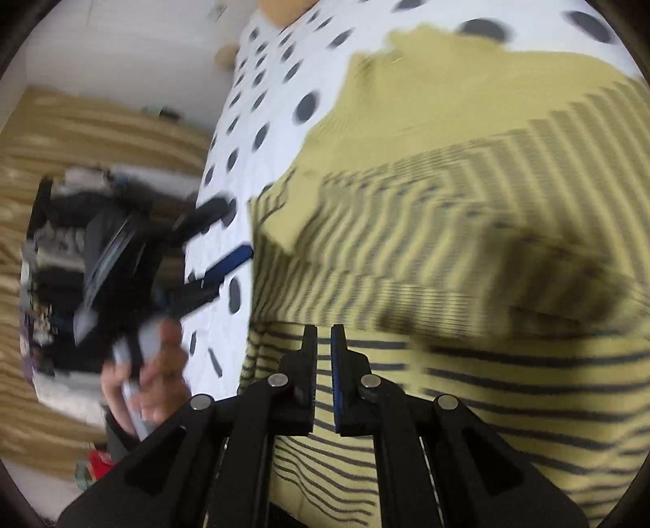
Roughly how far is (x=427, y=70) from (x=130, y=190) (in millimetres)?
1604

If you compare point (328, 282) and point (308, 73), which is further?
point (308, 73)

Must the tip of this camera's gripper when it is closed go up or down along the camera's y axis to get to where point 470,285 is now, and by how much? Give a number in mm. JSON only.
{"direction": "up", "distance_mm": 25}

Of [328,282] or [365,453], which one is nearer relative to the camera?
[365,453]

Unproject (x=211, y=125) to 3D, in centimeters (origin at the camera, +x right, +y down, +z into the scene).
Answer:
(-100.4, -128.6, 183.3)

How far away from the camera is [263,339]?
1.008 ft

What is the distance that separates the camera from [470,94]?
5.77 inches

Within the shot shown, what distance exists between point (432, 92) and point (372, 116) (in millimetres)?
73

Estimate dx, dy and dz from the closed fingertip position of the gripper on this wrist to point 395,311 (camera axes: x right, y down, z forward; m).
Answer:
(0.054, -0.004, 0.054)

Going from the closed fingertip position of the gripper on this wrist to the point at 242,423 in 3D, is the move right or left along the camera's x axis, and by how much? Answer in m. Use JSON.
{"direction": "left", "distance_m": 0.023}

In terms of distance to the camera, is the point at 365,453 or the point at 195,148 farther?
the point at 195,148

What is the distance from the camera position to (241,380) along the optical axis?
0.329 m

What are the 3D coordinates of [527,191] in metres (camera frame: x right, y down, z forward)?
(0.133, -0.049, 0.117)

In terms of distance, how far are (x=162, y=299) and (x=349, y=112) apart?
0.289 metres

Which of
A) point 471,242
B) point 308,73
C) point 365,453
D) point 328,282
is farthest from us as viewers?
point 308,73

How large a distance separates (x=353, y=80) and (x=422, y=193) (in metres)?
0.202

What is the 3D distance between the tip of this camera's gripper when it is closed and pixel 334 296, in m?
0.104

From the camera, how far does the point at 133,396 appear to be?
0.132 metres

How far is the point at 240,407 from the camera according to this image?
0.211 ft

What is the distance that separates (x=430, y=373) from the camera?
15.4 centimetres

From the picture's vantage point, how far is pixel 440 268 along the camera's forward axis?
0.161 meters

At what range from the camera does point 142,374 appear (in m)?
0.144

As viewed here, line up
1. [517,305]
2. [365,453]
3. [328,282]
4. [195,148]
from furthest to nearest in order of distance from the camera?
[195,148] → [328,282] → [365,453] → [517,305]

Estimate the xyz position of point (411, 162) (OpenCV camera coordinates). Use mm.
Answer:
(76, -90, 193)

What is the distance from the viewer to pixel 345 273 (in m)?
0.226

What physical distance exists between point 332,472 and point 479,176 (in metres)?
0.294

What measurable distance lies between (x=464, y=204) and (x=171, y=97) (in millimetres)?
2261
